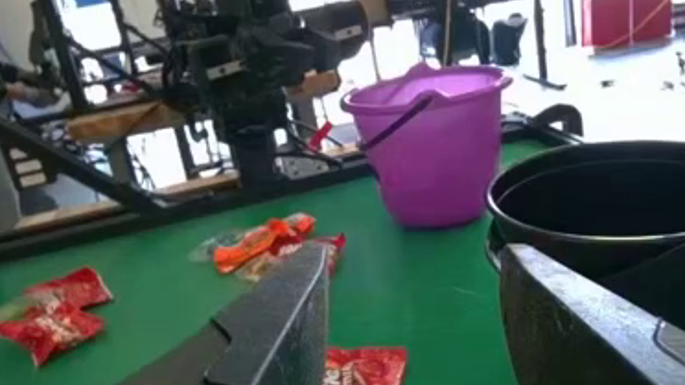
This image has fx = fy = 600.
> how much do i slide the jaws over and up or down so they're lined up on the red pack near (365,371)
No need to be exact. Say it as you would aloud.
One centimetre left, then nineteen centimetres down.
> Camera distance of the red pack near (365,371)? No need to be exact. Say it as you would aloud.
Thirty-seven centimetres.
